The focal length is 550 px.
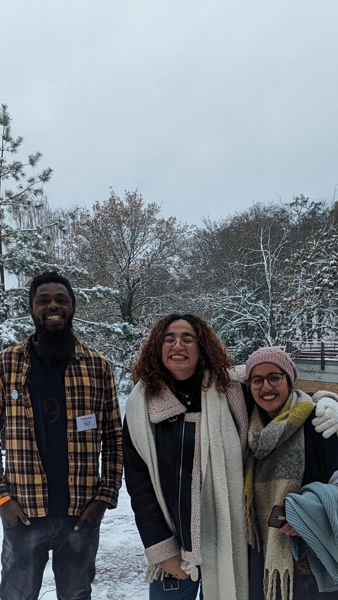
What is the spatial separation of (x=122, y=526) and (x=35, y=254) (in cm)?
941

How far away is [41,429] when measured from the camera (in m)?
2.44

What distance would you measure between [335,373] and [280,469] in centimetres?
2009

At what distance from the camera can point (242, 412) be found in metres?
2.26

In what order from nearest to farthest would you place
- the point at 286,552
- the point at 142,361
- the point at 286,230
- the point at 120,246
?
1. the point at 286,552
2. the point at 142,361
3. the point at 120,246
4. the point at 286,230

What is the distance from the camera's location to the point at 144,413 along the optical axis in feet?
7.37

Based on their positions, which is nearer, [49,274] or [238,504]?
[238,504]

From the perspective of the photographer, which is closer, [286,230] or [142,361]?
[142,361]

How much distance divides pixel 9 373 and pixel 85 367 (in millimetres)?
345

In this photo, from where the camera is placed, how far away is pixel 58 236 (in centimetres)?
1854

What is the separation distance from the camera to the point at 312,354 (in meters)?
24.2

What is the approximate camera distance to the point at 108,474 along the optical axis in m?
2.50

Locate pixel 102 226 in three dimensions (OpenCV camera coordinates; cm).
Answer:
(-254, -273, 2188)

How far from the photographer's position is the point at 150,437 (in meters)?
2.23

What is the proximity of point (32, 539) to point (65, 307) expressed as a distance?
3.45ft

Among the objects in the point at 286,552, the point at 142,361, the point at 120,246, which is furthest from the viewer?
the point at 120,246

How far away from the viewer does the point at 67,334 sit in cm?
258

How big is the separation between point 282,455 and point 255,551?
0.46 metres

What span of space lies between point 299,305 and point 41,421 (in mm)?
17318

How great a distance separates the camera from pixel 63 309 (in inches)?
101

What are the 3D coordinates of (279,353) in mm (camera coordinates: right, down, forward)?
(434, 214, 2162)

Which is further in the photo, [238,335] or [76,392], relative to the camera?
[238,335]

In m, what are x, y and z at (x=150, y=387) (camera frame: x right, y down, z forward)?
(-0.08, 0.37, 2.31)
